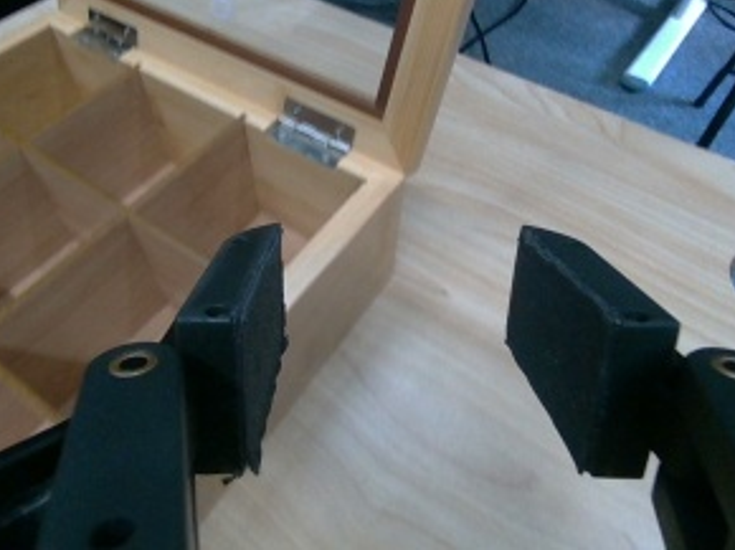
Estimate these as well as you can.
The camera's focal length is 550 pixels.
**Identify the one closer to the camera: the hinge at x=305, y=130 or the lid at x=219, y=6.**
the hinge

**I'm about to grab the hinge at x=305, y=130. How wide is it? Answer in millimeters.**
18 mm

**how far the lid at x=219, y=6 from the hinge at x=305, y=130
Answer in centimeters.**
11.2 cm

